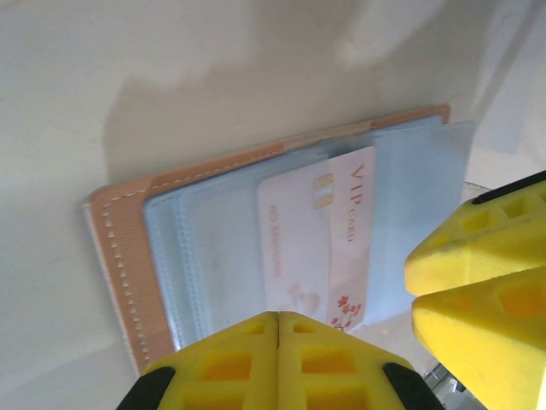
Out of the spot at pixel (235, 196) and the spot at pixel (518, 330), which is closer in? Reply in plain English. Of the spot at pixel (518, 330) and the spot at pixel (235, 196), the one nearer the lens is the spot at pixel (518, 330).
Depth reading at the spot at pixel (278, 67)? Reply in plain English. The spot at pixel (278, 67) lies at roughly 10.0 centimetres from the camera.
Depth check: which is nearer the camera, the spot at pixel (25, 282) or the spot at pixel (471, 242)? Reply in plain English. Depth-wise, of the spot at pixel (25, 282) and the spot at pixel (471, 242), the nearer is the spot at pixel (25, 282).
